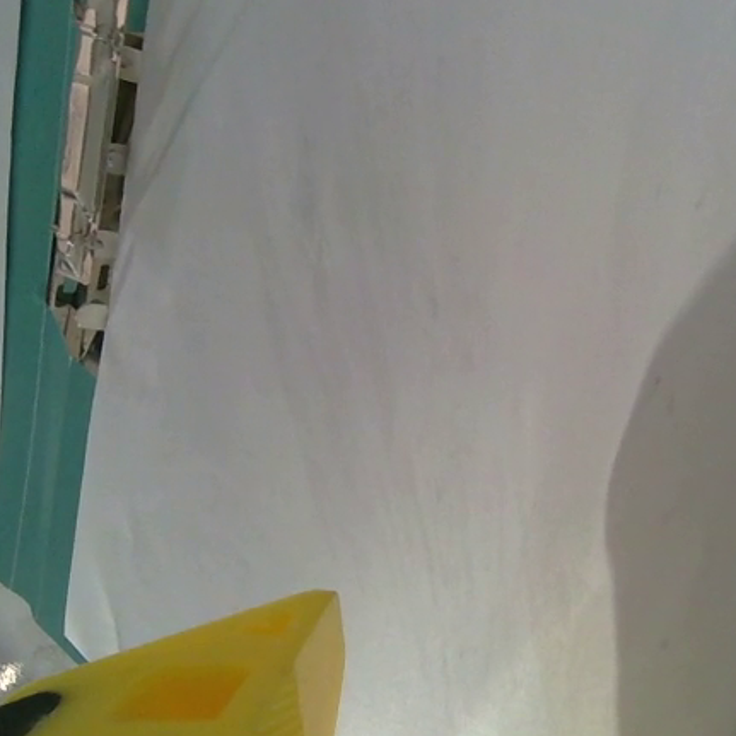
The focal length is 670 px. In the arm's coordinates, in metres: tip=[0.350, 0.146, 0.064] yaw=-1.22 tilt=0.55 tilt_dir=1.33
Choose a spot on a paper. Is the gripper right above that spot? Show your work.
Paper: at (426, 292)
Going straight down, the gripper lands at: (575, 514)
Error right in the picture ≈ -0.034 m
Error up in the picture ≈ 0.044 m
Picture right, in the arm's axes = (cos(yaw), sin(yaw)) = (cos(-1.22), sin(-1.22)) = (0.344, -0.939)
Picture up, in the arm's axes = (-sin(yaw), cos(yaw)) = (0.939, 0.344)
Move = error right × picture right + error up × picture up = -0.034 × (0.344, -0.939) + 0.044 × (0.939, 0.344) = (0.030, 0.047) m
New position = tip + move = (0.350, 0.146) + (0.030, 0.047) = (0.380, 0.193) m
Distance to move = √(0.030² + 0.047²) = 0.056 m
Lined up (within 0.02 m)? 0.056 ≥ 0.02, so no
